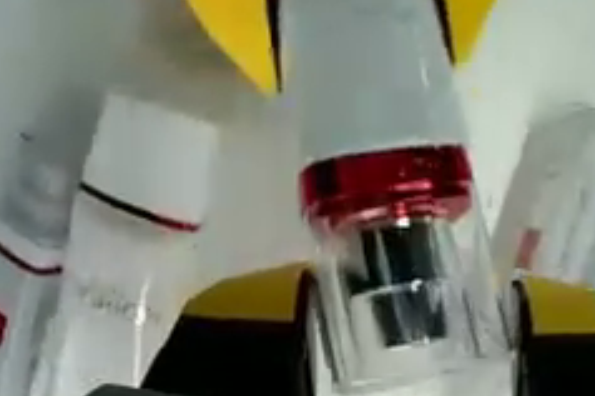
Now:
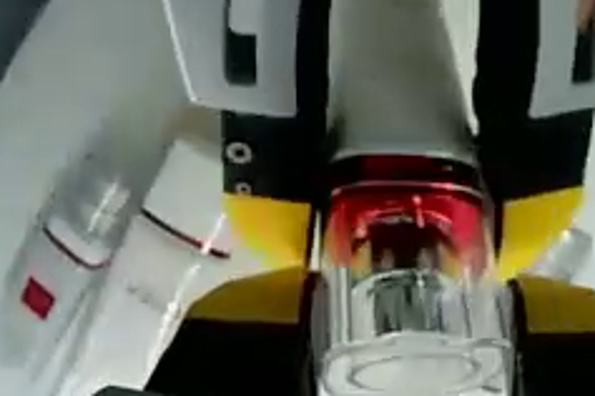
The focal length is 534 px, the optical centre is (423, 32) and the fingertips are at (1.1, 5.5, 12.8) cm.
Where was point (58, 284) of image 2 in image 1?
[9, 299]
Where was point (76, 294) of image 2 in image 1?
[32, 310]
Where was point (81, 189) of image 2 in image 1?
[22, 181]
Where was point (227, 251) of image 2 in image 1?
[195, 221]
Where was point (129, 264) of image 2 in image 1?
[79, 259]
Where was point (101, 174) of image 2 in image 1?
[41, 159]
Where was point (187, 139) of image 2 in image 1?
[121, 90]
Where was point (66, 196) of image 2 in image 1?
[7, 192]
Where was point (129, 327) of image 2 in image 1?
[89, 339]
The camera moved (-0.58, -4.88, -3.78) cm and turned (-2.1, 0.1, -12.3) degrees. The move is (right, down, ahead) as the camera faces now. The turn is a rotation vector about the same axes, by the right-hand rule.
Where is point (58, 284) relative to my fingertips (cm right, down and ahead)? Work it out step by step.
In image 1: (9, 299)
Lens distortion: too large to triangulate
Depth: about 15.8 cm
Right of the camera: about -14.6 cm
Down from the camera: about 10.1 cm
From the fingertips = (right, down, depth) - fingertips = (-14.6, 10.1, 15.8) - (1.1, 5.5, 12.8) = (-15.7, 4.6, 3.0) cm
Is that point where the fingertips would close? no
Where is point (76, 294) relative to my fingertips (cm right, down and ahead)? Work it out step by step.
In image 1: (32, 310)
Lens distortion: too large to triangulate
Depth: about 16.2 cm
Right of the camera: about -14.0 cm
Down from the camera: about 10.6 cm
From the fingertips = (right, down, depth) - fingertips = (-14.0, 10.6, 16.2) - (1.1, 5.5, 12.8) = (-15.1, 5.1, 3.4) cm
Is that point where the fingertips would close? no
